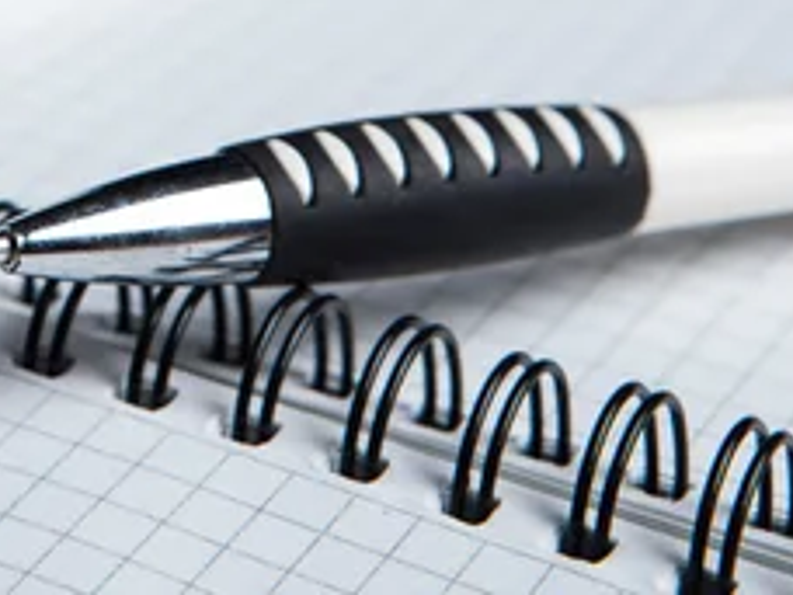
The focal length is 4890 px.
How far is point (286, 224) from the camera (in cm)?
38.9
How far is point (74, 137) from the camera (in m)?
0.447
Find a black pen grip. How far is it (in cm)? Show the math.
Position in the image: (446, 189)
Edges: (273, 207), (645, 168)
Size in the image = √((645 - 273)² + (207 - 168)²) = 374 px
Physical size ≈ 3.0 cm
Depth = focal length · physical size / size in the image = 4890 · 3.0 / 374 = 39.2 cm
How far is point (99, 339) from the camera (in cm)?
40.6
